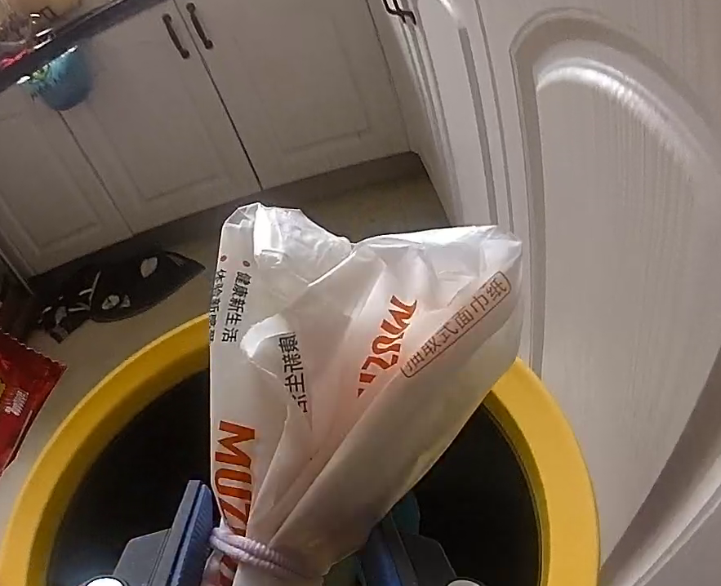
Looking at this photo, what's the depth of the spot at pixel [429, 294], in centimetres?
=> 10.0 cm
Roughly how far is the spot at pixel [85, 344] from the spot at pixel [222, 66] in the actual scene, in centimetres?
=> 80.6 cm
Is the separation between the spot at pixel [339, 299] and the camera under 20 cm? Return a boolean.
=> true
